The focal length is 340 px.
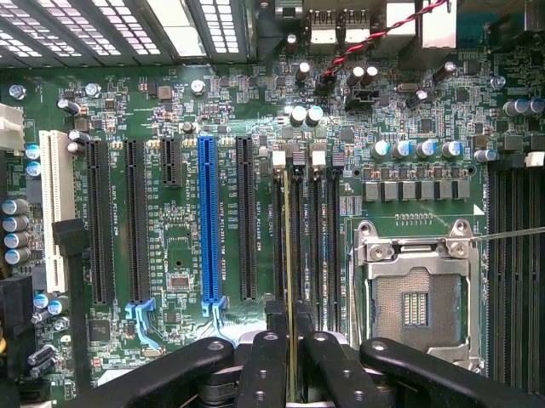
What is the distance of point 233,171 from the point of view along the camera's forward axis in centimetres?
19.0

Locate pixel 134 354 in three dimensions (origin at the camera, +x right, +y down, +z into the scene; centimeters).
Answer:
(-7.9, 8.5, 19.3)

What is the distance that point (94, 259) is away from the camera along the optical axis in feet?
0.608

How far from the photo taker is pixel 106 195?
7.40 inches

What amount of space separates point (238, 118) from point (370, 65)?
8.1cm

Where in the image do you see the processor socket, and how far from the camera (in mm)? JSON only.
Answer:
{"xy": [415, 297], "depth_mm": 192}

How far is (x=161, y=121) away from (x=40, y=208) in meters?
0.085

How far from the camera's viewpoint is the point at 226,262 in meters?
0.192

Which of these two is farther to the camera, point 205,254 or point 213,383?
point 205,254

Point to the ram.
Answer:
[288,256]

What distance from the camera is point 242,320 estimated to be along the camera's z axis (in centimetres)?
19.3

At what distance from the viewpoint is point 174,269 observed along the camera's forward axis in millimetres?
192

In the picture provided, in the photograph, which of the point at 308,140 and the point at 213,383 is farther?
the point at 308,140

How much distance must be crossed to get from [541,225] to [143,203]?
22.9 cm

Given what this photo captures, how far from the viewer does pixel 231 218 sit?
191 millimetres

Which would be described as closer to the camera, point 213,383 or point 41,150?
point 213,383

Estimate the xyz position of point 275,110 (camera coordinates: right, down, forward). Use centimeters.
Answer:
(0.2, -5.6, 19.0)

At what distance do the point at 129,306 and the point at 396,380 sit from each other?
0.463ft

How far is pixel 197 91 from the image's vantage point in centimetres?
18.7
